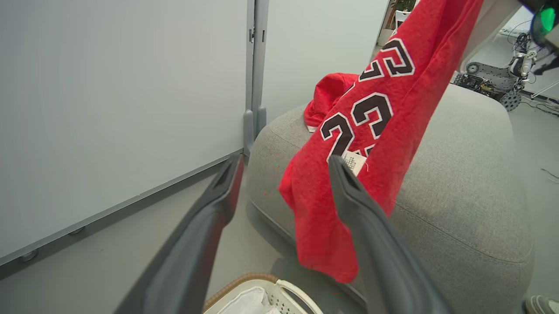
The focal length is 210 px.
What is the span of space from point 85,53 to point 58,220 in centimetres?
39.3

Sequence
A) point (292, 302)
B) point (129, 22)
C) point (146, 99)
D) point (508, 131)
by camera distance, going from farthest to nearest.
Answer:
point (508, 131) → point (146, 99) → point (129, 22) → point (292, 302)

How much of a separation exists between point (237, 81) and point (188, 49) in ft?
0.617

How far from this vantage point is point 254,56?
0.706 metres

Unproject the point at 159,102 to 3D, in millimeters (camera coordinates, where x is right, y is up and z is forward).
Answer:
(-310, 118, 535)

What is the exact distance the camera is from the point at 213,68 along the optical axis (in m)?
0.609

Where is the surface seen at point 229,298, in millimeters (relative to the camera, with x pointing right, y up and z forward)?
(-92, -270, 373)

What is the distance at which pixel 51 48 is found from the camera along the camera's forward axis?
34.6cm

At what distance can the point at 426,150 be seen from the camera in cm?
41.8

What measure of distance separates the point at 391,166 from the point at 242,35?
0.594 meters

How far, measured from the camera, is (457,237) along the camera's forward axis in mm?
295

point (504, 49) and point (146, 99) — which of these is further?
point (504, 49)

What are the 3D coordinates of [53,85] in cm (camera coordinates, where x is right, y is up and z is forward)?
(-42.3, 11.7, 36.9)

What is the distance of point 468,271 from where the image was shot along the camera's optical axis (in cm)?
28.0

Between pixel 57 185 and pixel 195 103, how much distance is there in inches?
14.51

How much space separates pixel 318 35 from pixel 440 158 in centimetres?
71.3

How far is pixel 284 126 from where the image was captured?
0.495 m

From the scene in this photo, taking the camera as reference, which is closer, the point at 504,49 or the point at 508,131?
the point at 508,131

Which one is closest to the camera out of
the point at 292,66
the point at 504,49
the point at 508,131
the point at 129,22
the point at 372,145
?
the point at 372,145

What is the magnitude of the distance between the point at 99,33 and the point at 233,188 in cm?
50.9

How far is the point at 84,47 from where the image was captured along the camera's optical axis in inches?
15.07

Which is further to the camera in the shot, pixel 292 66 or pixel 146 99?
pixel 292 66

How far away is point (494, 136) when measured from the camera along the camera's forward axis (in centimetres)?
52.1
